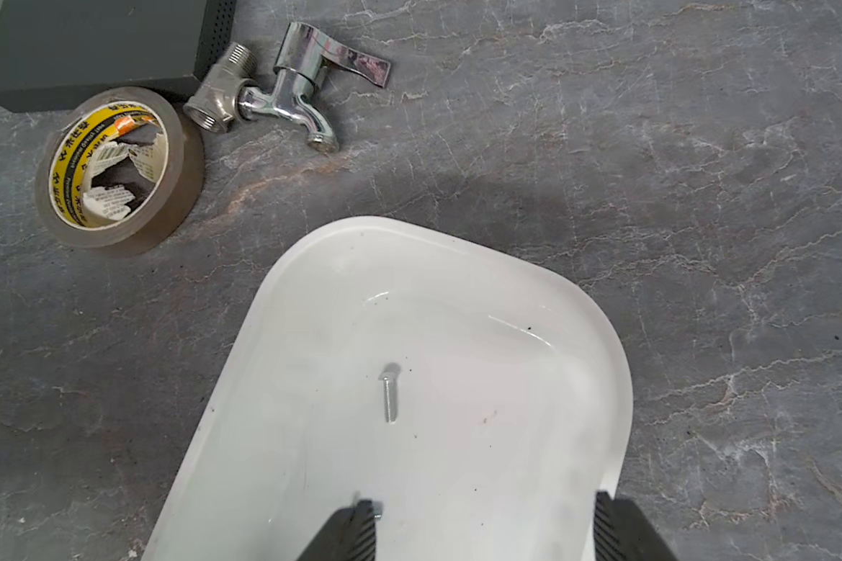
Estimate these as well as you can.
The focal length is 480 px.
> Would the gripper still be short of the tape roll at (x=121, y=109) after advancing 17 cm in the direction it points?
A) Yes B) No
A) Yes
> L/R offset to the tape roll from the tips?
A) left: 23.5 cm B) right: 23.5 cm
A) left: 23.5 cm
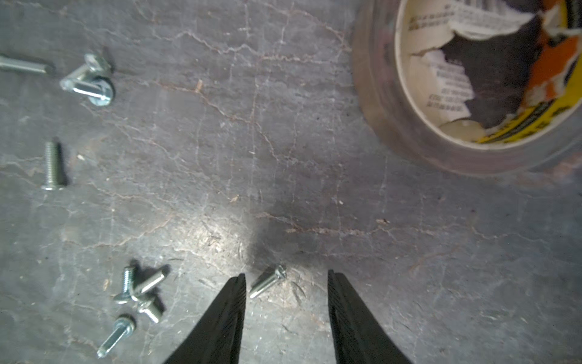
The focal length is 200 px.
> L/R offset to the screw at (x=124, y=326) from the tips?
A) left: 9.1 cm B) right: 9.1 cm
A) left: 9.1 cm
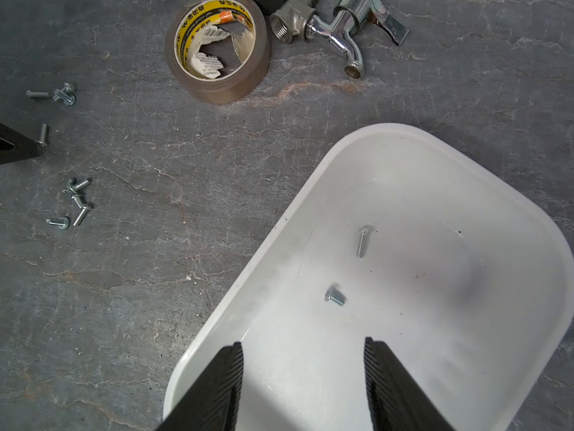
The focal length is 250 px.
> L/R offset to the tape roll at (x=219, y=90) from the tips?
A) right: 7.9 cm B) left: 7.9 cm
B) left: 7.9 cm
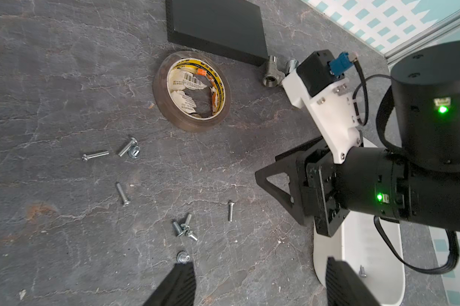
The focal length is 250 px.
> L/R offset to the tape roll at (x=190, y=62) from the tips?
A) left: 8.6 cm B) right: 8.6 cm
A) left: 8.6 cm
